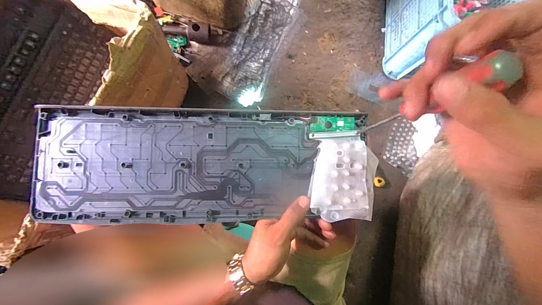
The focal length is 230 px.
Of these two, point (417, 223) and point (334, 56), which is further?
point (334, 56)

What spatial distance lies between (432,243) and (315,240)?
38.3cm

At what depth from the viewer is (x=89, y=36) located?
53.6cm

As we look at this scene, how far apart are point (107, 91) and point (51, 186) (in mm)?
190

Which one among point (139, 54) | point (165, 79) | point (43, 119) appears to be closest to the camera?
point (43, 119)

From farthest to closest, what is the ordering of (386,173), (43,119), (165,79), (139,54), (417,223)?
(386,173) > (417,223) > (165,79) > (139,54) > (43,119)

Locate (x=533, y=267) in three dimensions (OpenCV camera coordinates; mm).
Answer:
(215, 94, 189)

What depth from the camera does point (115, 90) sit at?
16.39 inches

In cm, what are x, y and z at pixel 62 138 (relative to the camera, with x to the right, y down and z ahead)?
(-26.8, -1.8, 29.7)

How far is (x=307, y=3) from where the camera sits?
86.3cm

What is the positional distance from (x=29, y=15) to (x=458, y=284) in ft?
3.33

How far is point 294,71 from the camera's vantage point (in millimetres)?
843

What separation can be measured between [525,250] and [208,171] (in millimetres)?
325

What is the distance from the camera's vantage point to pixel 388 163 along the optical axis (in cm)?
83.2

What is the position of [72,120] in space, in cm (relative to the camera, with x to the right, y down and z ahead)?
(-25.9, -4.1, 30.1)

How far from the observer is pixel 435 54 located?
0.16 metres

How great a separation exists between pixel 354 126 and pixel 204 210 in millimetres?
244

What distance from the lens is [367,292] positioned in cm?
75.2

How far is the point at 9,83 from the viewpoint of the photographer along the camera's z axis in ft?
1.50

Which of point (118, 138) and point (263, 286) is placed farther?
point (263, 286)

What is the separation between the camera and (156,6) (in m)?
0.76

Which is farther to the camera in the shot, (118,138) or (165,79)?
(165,79)

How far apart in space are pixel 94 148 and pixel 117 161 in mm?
34
